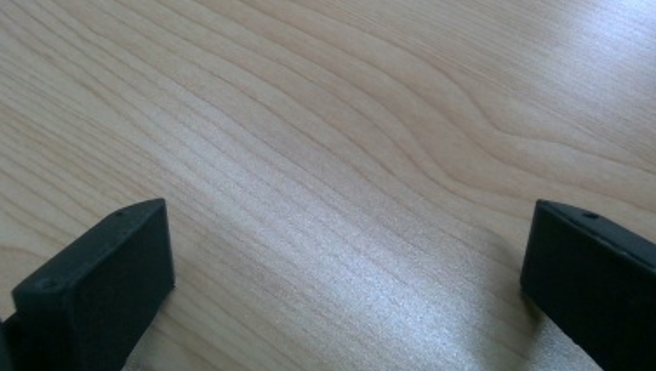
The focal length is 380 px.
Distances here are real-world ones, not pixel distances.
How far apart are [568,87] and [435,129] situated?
5.1cm

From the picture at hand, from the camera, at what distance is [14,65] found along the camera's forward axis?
5.14 inches

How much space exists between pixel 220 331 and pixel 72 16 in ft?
0.442

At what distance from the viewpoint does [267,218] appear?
10.6 cm

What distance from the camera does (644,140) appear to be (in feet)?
0.401

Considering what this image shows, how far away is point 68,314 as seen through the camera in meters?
0.053

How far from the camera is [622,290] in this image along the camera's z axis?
0.211ft

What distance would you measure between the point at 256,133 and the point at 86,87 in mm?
63

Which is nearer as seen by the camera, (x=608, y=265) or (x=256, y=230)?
(x=608, y=265)

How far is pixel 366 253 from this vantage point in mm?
102

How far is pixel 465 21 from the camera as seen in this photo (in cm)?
14.6

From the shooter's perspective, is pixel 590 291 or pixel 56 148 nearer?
pixel 590 291

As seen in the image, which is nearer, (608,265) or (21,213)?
(608,265)

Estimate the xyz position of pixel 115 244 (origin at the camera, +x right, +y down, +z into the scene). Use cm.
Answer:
(-3.7, 1.0, 6.4)

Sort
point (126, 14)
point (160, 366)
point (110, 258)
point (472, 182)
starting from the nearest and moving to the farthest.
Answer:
point (110, 258), point (160, 366), point (472, 182), point (126, 14)

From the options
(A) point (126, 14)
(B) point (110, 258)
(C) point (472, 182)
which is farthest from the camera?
(A) point (126, 14)

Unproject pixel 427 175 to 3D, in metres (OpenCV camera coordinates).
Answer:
(0.029, -0.003, 0.114)

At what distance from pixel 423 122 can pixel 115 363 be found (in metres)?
0.104

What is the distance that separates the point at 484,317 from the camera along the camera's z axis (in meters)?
0.096

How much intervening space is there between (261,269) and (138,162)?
5.2cm

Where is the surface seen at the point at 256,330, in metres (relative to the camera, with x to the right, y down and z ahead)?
(-0.018, 0.036, 0.093)

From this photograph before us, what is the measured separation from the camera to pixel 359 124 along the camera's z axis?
0.401 feet
